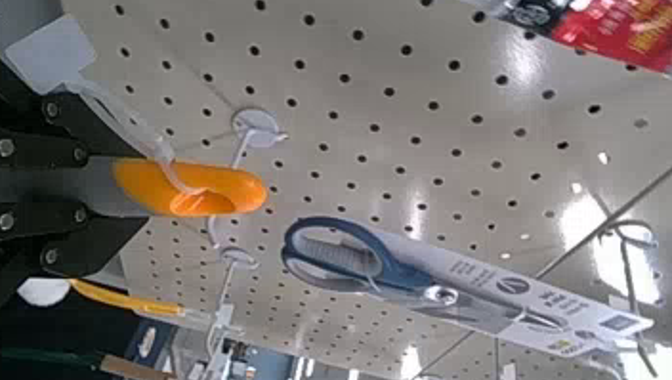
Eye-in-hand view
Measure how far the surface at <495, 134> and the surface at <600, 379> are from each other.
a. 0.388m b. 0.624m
a
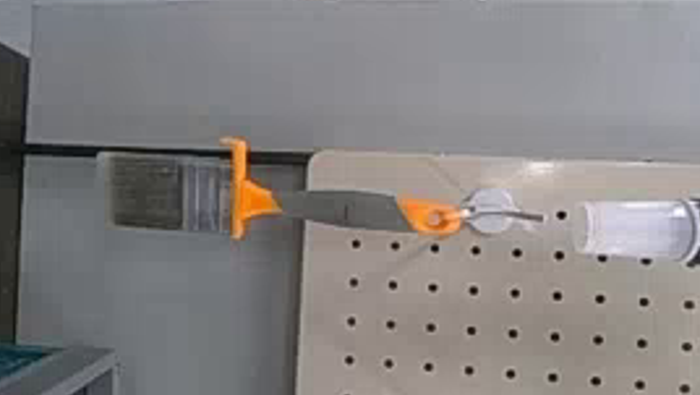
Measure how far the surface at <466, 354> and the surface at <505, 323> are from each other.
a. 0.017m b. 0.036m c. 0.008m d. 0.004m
b
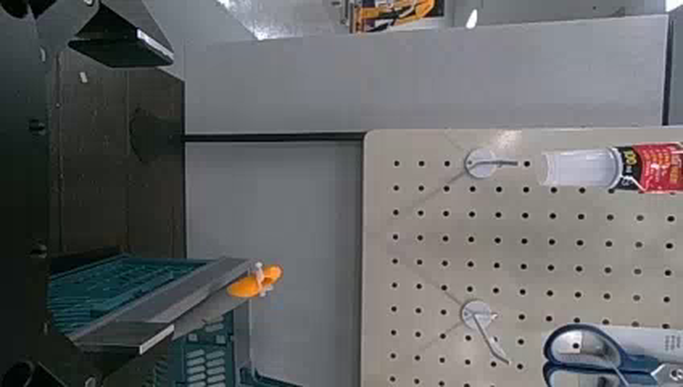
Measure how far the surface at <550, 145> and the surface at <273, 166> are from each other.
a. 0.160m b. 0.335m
b
